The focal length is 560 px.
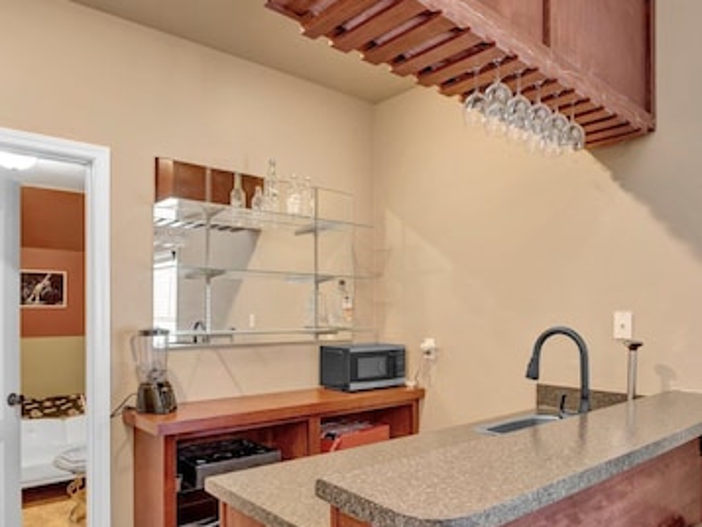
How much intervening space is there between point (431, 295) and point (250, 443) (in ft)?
4.20

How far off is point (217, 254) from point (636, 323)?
6.73ft

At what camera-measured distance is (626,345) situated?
223 cm

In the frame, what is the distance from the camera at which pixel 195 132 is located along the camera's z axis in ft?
9.75

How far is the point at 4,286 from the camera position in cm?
280

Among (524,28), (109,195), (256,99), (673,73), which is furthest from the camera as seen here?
(256,99)

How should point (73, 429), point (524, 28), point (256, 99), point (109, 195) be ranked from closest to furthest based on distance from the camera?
1. point (524, 28)
2. point (109, 195)
3. point (256, 99)
4. point (73, 429)

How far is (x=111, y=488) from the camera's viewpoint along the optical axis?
8.32ft

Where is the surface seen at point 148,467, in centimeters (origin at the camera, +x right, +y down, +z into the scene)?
(-89, 91, 246)

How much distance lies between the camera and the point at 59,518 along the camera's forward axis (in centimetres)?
360

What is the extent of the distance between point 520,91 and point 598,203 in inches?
33.4

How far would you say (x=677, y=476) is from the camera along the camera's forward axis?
1811 mm

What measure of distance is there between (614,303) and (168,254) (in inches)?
81.8

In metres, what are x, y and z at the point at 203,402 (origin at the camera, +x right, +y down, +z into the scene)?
(-0.73, 0.70, 2.80)

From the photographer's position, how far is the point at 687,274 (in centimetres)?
210

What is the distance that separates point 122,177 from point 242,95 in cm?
81

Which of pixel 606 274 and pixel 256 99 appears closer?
pixel 606 274

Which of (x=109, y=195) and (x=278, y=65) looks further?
(x=278, y=65)

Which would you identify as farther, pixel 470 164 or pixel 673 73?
pixel 470 164

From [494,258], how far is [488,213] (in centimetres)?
24

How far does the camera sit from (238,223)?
3.09m

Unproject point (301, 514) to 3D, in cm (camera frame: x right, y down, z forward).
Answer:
(-10, 53, 114)

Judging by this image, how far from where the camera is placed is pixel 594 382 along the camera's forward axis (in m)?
2.36
